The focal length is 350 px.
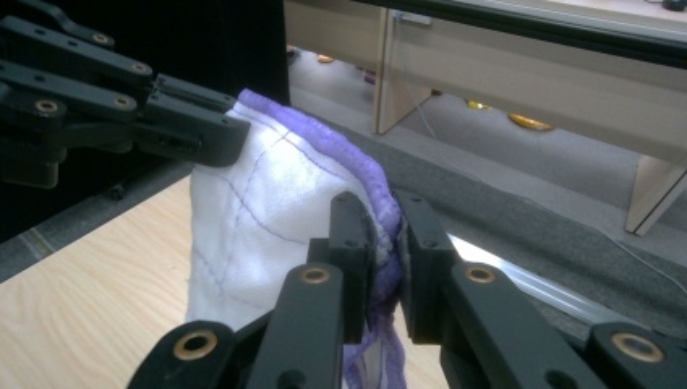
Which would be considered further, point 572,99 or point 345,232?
point 572,99

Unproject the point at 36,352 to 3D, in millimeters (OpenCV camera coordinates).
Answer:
(-340, 175, 389)

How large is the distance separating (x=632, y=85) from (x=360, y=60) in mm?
1069

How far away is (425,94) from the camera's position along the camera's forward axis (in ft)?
6.750

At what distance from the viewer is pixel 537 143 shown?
5.907 ft

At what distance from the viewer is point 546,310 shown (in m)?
1.099

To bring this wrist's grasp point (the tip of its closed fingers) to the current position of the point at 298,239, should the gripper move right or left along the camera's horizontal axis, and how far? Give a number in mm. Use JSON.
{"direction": "left", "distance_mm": 24}

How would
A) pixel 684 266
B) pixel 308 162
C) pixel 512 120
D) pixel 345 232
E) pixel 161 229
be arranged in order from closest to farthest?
pixel 345 232, pixel 308 162, pixel 161 229, pixel 684 266, pixel 512 120

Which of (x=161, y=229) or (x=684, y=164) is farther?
(x=684, y=164)

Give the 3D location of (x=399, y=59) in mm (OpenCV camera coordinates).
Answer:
(260, -618, 1587)

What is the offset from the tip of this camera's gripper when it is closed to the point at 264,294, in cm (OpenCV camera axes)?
(-3.7, 2.8, 1.7)

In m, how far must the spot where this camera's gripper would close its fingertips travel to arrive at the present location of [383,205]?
0.018

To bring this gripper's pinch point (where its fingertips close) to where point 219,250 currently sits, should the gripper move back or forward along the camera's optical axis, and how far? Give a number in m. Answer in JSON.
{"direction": "forward", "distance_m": 0.028}

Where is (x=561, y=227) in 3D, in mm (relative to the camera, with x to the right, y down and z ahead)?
(856, 125, 1363)

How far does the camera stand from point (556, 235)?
1335 mm

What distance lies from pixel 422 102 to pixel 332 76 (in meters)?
0.657

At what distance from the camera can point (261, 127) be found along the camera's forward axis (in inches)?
5.75

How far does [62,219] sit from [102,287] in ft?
4.072

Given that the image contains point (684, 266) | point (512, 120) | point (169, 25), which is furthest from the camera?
point (512, 120)

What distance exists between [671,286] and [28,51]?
163.9cm

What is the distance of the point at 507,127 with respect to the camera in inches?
75.35

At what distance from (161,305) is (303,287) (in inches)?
17.45

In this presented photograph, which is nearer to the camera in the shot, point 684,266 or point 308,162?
point 308,162

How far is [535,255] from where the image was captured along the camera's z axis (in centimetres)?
126.7

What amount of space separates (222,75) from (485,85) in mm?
1046

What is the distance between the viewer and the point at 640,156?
67.61 inches

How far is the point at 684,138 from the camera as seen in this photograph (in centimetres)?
111.4
